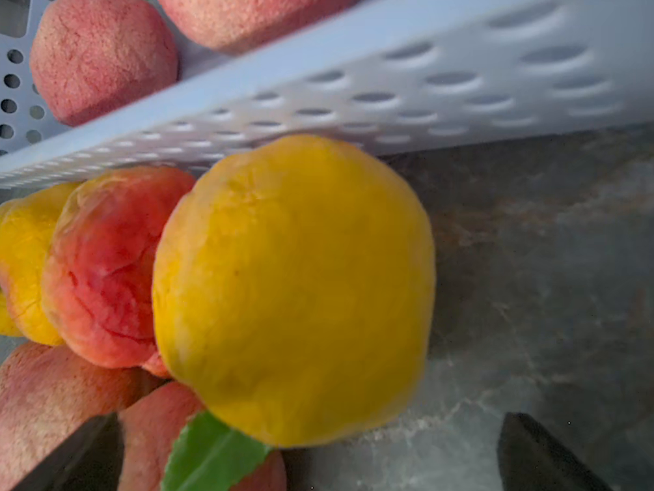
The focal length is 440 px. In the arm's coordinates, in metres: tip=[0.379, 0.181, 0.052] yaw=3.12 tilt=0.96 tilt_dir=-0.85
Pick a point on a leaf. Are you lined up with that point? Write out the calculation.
Leaf: at (213, 457)
Going straight down, the gripper lands at: (312, 434)
Gap right in the image ≈ -0.030 m
Gap up in the image ≈ -0.011 m
Image right, in the arm's axes = (cos(yaw), sin(yaw)) = (cos(3.12), sin(3.12)) = (-1.000, 0.022)
Image up, in the arm's axes = (-sin(yaw), cos(yaw)) = (-0.022, -1.000)
Move = gap right × image right + gap up × image up = -0.030 × (-1.000, 0.022) + (-0.011) × (-0.022, -1.000) = (0.030, 0.010) m
Target = tip + move = (0.379, 0.181) + (0.030, 0.010) = (0.409, 0.191) m
Distance to move = √(0.030² + 0.010²) = 0.032 m
Lined up (within 0.02 m)? 0.032 ≥ 0.02, so no
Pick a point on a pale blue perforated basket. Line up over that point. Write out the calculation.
Pale blue perforated basket: at (477, 61)
Going straight down, the gripper lands at: (312, 434)
Gap right in the image ≈ 0.048 m
Gap up in the image ≈ 0.059 m
Image right, in the arm's axes = (cos(yaw), sin(yaw)) = (cos(3.12), sin(3.12)) = (-1.000, 0.022)
Image up, in the arm's axes = (-sin(yaw), cos(yaw)) = (-0.022, -1.000)
Move = gap right × image right + gap up × image up = 0.048 × (-1.000, 0.022) + 0.059 × (-0.022, -1.000) = (-0.049, -0.058) m
Target = tip + move = (0.379, 0.181) + (-0.049, -0.058) = (0.330, 0.123) m
Distance to move = √((-0.049)² + (-0.058)²) = 0.076 m
Already lined up (within 0.02 m)? 0.076 ≥ 0.02, so no
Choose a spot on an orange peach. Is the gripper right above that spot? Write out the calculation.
Orange peach: at (99, 262)
Going straight down, the gripper lands at: (312, 434)
Gap right in the image ≈ -0.063 m
Gap up in the image ≈ 0.035 m
Image right, in the arm's axes = (cos(yaw), sin(yaw)) = (cos(3.12), sin(3.12)) = (-1.000, 0.022)
Image up, in the arm's axes = (-sin(yaw), cos(yaw)) = (-0.022, -1.000)
Move = gap right × image right + gap up × image up = -0.063 × (-1.000, 0.022) + 0.035 × (-0.022, -1.000) = (0.062, -0.036) m
Target = tip + move = (0.379, 0.181) + (0.062, -0.036) = (0.441, 0.145) m
Distance to move = √(0.062² + (-0.036)²) = 0.072 m
Lined up (within 0.02 m)? 0.072 ≥ 0.02, so no
